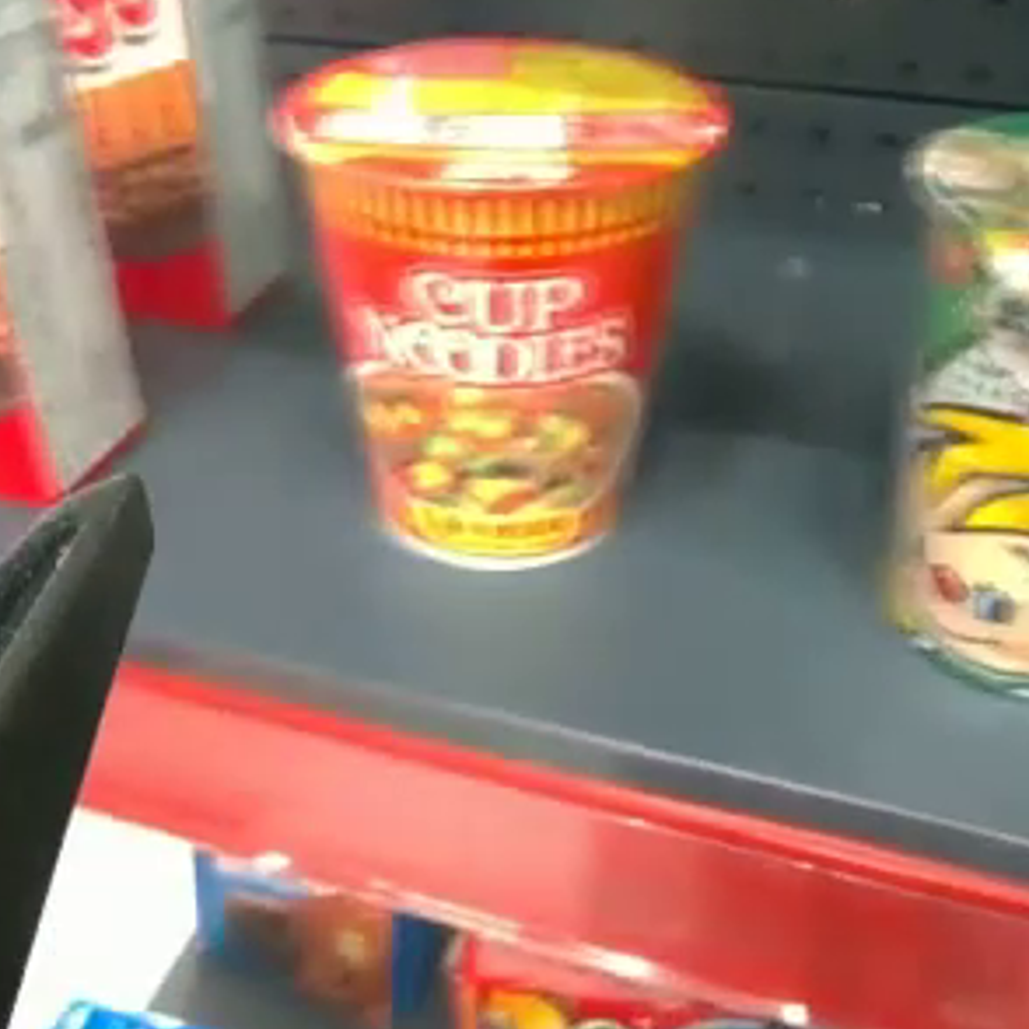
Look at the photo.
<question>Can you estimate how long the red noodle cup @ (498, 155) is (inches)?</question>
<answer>4.7 in</answer>
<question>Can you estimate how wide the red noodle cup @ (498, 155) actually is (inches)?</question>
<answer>3.0 in</answer>
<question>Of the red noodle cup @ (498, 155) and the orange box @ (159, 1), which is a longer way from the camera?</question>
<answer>the orange box</answer>
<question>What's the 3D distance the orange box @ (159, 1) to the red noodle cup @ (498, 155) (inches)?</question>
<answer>6.0 in</answer>
